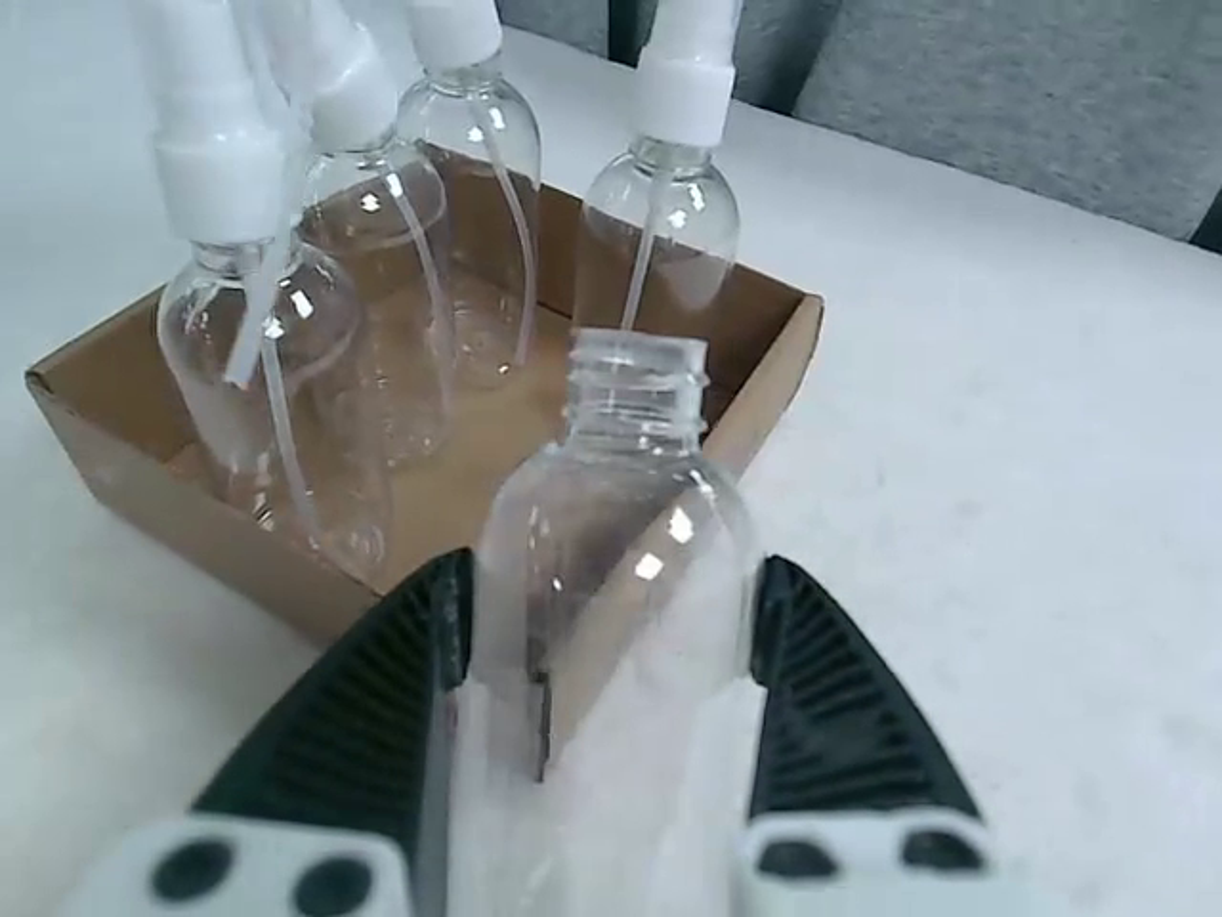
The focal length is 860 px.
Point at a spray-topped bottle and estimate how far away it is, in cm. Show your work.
Location: (260, 323)
Endpoints: (158, 322), (330, 261)
Apparent size = sqrt((330 - 158)^2 + (322 - 261)^2) = 182 px
Physical size: about 3.5 cm
Depth = focal length * physical size / apparent size = 860 * 3.5 / 182 = 16.5 cm
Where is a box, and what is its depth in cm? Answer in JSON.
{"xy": [104, 390], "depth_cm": 21.8}
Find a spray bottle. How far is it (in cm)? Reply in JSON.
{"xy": [375, 195], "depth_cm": 20.1}
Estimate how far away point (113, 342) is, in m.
0.215
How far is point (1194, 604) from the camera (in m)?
0.268
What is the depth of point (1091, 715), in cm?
24.0
